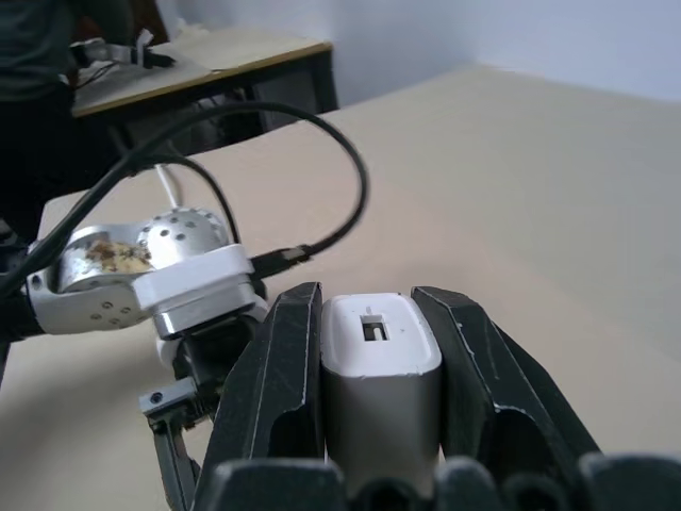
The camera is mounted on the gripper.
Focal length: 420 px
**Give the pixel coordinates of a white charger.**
(380,367)

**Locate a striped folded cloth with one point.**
I don't see the striped folded cloth anywhere in the frame.

